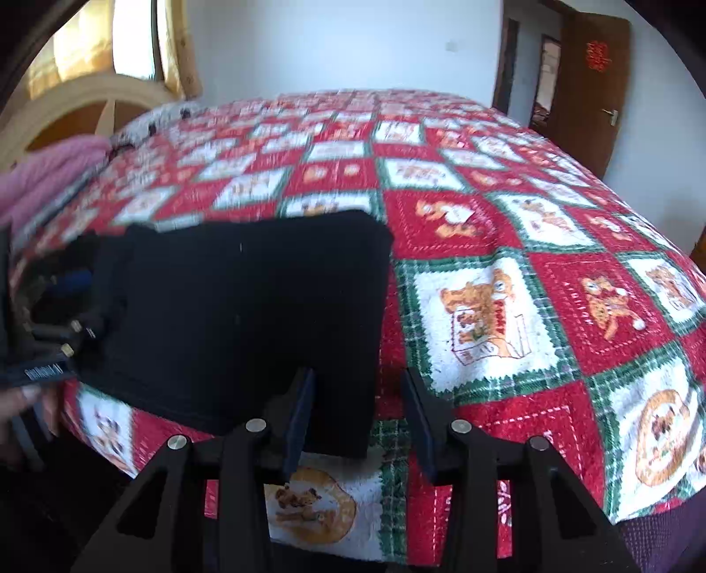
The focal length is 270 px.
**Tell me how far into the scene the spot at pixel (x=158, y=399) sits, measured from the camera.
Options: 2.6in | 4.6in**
4.6in

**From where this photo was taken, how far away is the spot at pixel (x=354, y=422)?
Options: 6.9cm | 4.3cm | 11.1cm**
11.1cm

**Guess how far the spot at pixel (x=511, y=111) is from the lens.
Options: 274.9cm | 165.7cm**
274.9cm

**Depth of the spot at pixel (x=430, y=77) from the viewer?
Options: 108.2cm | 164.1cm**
164.1cm

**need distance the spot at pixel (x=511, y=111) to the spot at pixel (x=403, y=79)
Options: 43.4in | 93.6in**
93.6in

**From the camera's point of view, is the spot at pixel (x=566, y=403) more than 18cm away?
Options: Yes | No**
No

